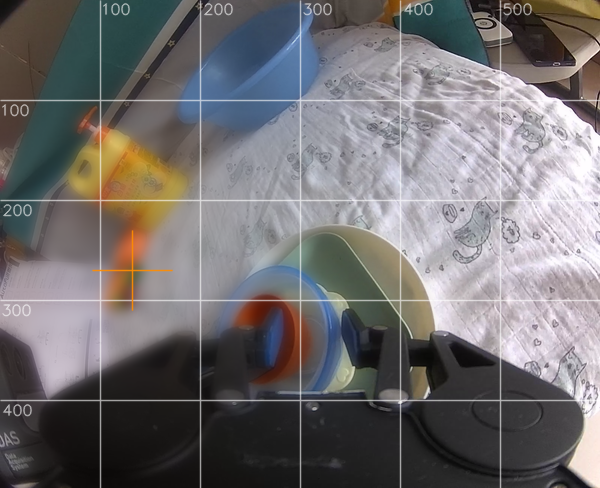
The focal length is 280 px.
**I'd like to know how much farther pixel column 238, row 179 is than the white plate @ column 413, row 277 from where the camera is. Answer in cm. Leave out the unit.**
21.8

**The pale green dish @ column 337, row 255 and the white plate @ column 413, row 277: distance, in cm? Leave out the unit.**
6.6

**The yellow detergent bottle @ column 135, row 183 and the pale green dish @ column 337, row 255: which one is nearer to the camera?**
pale green dish

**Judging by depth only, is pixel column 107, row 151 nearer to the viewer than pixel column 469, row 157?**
No

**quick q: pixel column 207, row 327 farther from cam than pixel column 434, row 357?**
Yes

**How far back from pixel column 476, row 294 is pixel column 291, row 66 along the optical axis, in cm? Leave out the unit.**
15.8

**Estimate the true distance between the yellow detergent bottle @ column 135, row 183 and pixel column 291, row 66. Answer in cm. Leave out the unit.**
33.9

